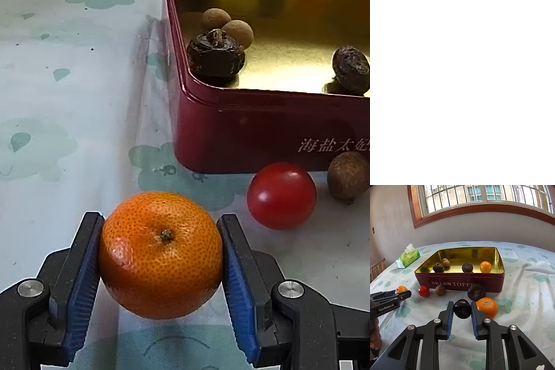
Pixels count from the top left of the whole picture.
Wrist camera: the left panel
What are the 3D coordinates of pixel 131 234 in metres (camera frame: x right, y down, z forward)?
(-0.015, 0.015, 0.101)

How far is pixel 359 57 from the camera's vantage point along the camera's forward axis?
0.224m

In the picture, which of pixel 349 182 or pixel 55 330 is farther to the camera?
pixel 349 182

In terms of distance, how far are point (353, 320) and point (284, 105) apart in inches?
3.79

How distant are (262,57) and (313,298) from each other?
0.212 m

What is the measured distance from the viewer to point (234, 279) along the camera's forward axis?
0.096 metres

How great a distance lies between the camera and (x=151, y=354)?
121 mm

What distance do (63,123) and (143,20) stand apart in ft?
0.446

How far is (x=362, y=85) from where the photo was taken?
0.733 ft

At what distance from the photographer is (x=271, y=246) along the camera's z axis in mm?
155

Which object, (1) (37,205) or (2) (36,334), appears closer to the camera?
(2) (36,334)

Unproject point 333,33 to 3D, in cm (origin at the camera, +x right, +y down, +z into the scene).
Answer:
(14.6, -14.0, 29.2)

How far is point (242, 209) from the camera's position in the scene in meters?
0.166

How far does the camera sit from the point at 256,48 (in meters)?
0.256

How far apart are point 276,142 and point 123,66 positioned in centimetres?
12.2

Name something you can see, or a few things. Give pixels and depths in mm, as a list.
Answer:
- mandarin (159, 253): 98 mm

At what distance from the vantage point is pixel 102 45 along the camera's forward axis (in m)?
0.238
